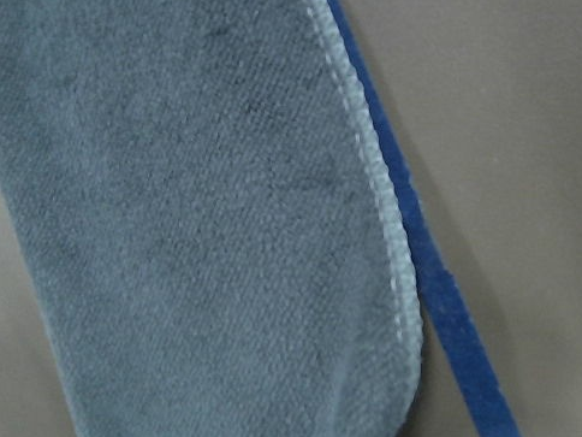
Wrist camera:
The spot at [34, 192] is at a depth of 0.189 metres.
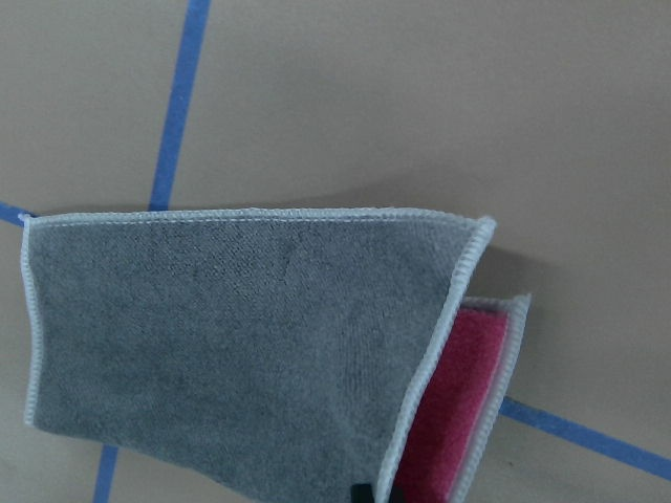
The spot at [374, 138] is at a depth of 0.210 metres.
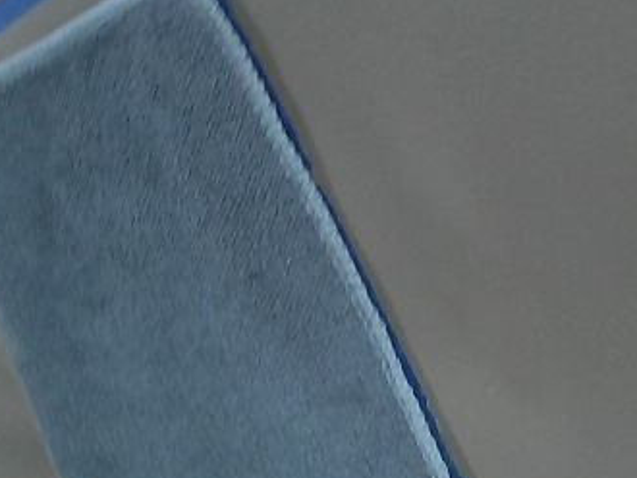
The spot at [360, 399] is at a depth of 0.280 metres.
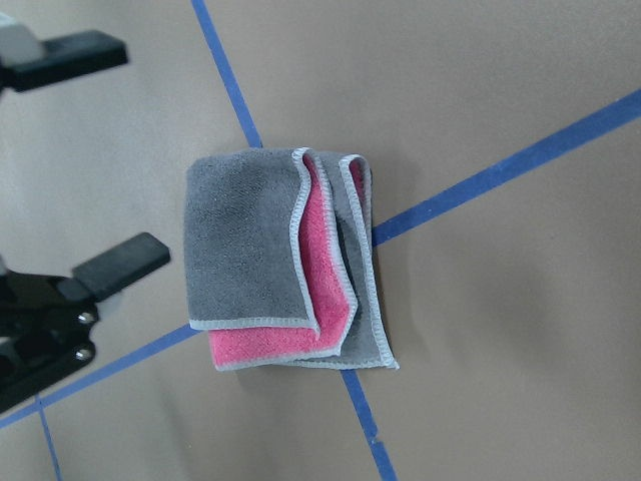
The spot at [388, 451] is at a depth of 0.259 metres.
